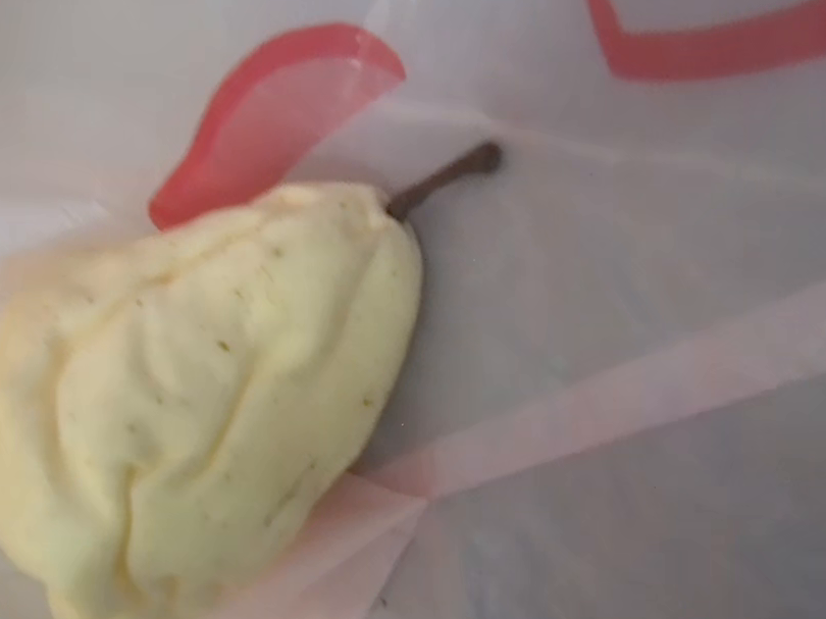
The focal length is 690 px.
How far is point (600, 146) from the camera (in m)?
0.10
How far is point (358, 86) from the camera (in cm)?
13.0
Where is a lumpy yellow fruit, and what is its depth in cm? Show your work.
Position in the image: (185, 377)
Edge pixels: (108, 249), (300, 527)
Span in pixels = √((300 - 108)² + (527 - 249)²) = 338 px
Real span ≈ 5.3 cm
Depth = focal length × real span / span in pixels = 690 × 5.3 / 338 = 10.8 cm
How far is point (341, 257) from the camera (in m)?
0.10
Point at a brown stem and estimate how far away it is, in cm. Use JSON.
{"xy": [484, 157], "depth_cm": 11.0}
